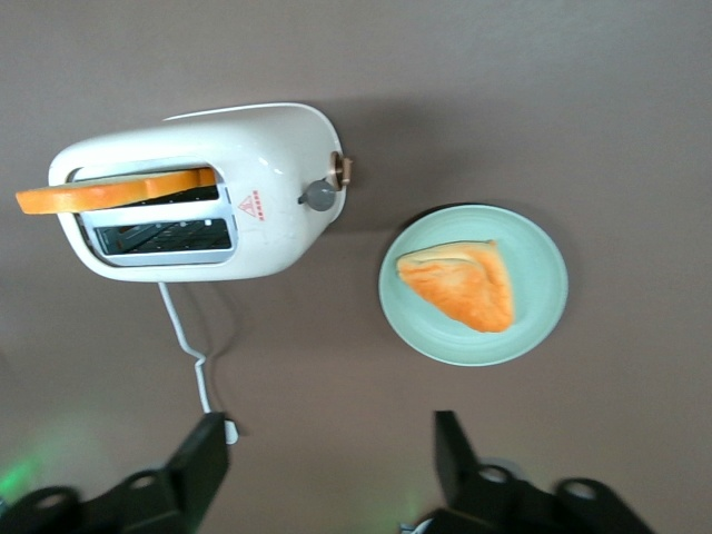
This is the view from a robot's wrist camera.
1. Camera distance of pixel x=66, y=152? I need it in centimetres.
It's 34.2 cm away.
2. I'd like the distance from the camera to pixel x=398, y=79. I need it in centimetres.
41.6 cm from the camera.
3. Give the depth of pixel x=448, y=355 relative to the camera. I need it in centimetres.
Roughly 51.4 cm.
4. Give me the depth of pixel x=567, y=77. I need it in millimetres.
388 mm or so.
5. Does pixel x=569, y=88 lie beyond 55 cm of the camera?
No.
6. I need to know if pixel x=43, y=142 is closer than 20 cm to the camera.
No.
